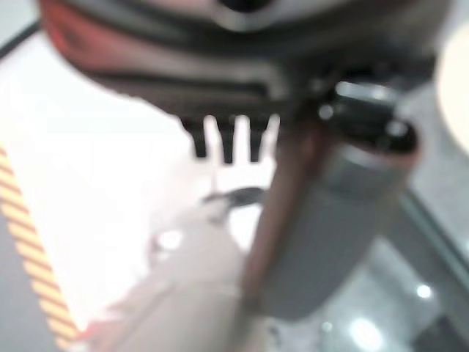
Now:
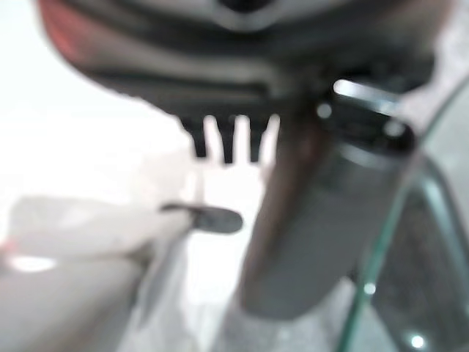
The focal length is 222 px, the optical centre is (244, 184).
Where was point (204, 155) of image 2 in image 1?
on the gripper
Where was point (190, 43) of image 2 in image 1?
on the gripper
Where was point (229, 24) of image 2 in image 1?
on the gripper
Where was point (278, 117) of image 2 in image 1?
on the gripper
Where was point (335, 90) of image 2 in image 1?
on the gripper
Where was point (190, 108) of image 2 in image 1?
on the gripper
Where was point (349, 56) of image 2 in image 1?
on the gripper
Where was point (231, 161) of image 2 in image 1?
on the gripper
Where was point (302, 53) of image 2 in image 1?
on the gripper
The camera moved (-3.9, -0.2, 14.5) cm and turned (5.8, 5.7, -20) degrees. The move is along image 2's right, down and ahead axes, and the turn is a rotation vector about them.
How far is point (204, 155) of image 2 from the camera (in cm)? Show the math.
Match in image 1: it moves with the camera, so can't triangulate
Depth by eye ≈ 17.0 cm
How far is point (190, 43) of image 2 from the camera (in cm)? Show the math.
Match in image 1: it moves with the camera, so can't triangulate
Depth by eye ≈ 4.9 cm
